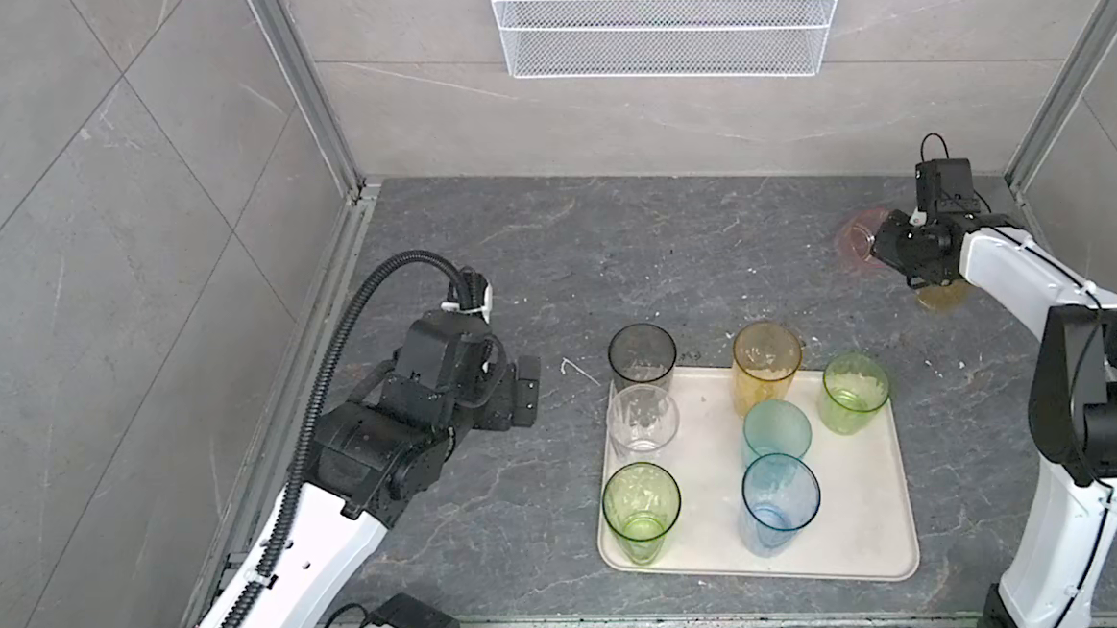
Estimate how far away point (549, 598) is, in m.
0.806
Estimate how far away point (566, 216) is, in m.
1.184
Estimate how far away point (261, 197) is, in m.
1.001
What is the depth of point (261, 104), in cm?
101.8
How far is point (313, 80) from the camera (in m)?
1.095
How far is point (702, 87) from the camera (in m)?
1.130
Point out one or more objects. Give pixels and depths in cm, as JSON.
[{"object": "tall green tumbler glass", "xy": [641, 511], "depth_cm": 84.7}, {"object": "small green glass", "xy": [855, 385], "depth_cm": 96.0}, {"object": "teal textured cup", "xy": [772, 426], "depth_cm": 89.2}, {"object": "blue tumbler glass", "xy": [776, 502], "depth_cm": 85.7}, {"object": "beige plastic tray", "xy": [759, 494], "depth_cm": 74.0}, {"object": "tall amber tumbler glass", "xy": [763, 373], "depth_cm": 83.0}]
